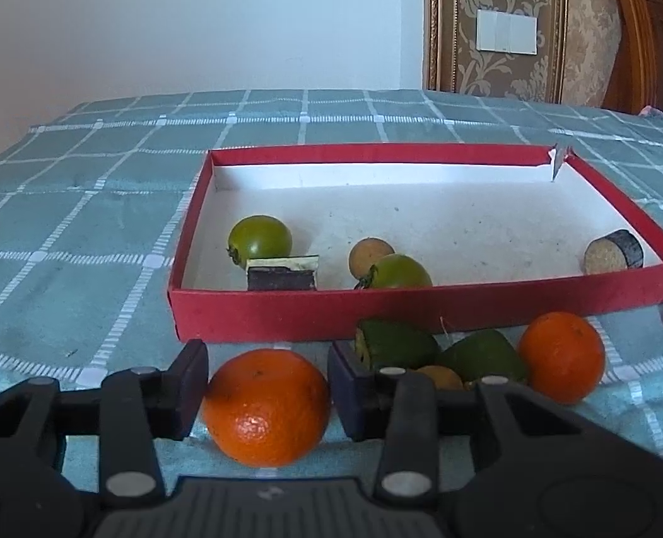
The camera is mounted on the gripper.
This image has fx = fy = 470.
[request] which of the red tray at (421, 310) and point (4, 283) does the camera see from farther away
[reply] point (4, 283)
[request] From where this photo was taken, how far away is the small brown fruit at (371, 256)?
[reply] 254 mm
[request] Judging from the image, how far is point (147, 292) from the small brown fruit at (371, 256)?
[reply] 129 mm
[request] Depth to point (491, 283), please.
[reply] 215 mm
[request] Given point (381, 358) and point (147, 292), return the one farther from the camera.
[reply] point (147, 292)
